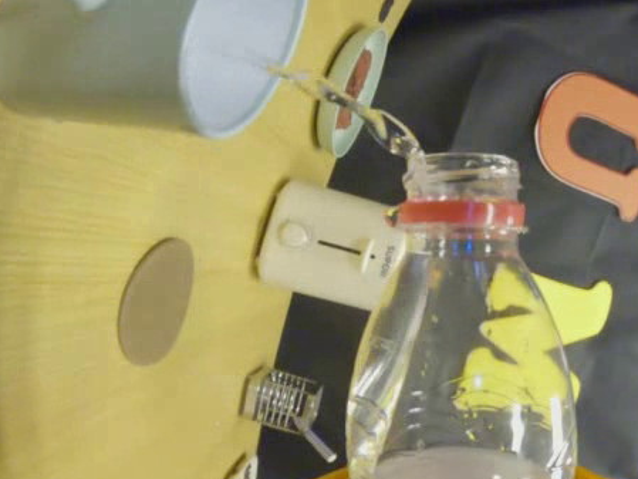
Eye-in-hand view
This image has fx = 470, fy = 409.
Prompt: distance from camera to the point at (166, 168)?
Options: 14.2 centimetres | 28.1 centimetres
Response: 28.1 centimetres

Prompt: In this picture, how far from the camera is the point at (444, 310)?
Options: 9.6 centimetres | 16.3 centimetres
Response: 9.6 centimetres

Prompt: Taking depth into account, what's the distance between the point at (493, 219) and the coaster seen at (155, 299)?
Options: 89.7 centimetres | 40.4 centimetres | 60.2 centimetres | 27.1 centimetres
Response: 27.1 centimetres

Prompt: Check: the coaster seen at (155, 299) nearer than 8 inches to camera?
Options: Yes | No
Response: No

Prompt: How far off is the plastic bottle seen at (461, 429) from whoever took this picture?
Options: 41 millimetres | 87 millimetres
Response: 87 millimetres

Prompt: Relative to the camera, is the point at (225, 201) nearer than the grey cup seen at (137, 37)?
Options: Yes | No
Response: No

